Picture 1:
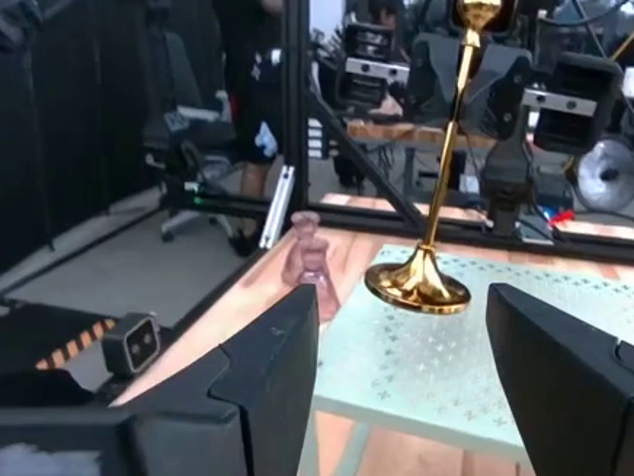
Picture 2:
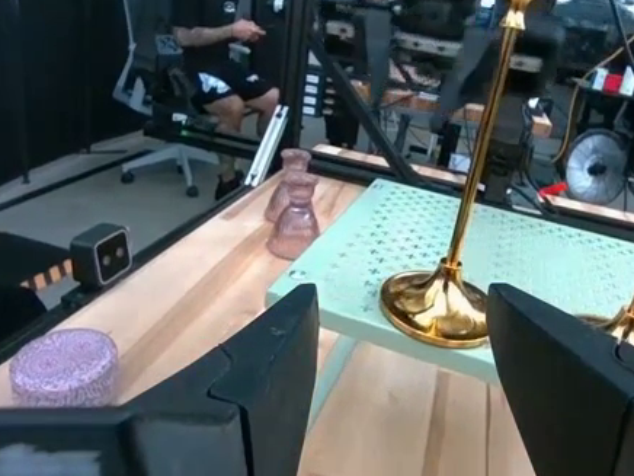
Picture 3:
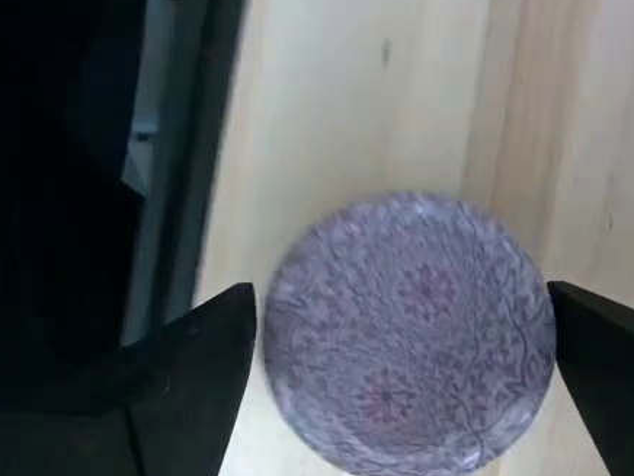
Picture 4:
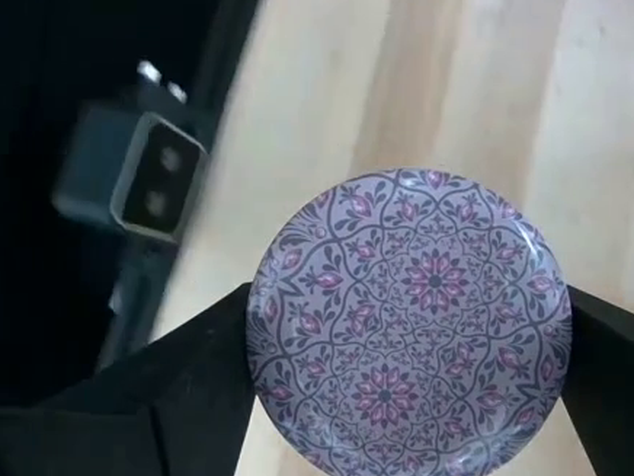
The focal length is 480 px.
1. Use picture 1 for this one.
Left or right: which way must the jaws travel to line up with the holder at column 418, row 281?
right
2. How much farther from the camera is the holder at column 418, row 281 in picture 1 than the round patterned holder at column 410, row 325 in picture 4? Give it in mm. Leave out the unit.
196
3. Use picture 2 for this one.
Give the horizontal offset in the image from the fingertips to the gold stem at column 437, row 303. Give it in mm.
25 right
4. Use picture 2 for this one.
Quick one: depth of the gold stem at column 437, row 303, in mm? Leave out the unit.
245
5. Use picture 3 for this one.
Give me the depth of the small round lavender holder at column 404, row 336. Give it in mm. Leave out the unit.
91
